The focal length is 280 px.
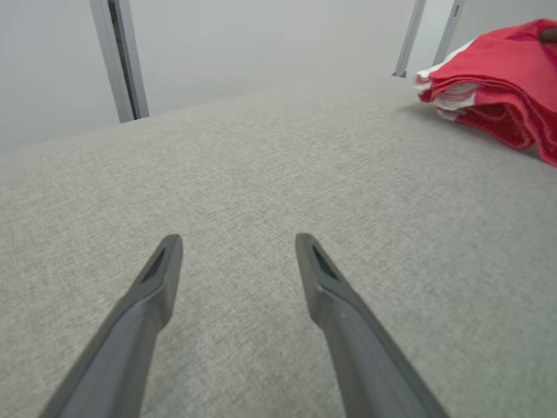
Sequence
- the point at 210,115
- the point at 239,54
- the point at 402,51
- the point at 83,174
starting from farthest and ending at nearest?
the point at 402,51 > the point at 239,54 > the point at 210,115 > the point at 83,174

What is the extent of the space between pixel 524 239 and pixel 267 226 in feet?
0.520

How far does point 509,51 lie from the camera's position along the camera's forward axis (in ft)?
1.016

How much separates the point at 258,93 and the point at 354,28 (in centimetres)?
66.3

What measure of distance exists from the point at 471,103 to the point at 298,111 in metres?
0.171

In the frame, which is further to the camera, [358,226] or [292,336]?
[358,226]

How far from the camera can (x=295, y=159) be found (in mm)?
225

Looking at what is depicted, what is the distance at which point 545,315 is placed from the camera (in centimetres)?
14.3

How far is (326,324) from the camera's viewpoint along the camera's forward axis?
78 mm

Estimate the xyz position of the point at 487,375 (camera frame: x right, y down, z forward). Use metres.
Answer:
(0.082, 0.065, 0.114)

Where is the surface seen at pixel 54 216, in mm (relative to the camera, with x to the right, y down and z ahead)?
(-131, 4, 151)

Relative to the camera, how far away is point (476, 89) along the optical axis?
0.299 meters

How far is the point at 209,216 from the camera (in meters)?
0.161

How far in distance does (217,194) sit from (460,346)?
0.472 ft

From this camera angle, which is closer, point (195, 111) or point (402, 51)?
point (195, 111)

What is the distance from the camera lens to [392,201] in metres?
0.192

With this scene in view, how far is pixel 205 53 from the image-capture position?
24.23 inches
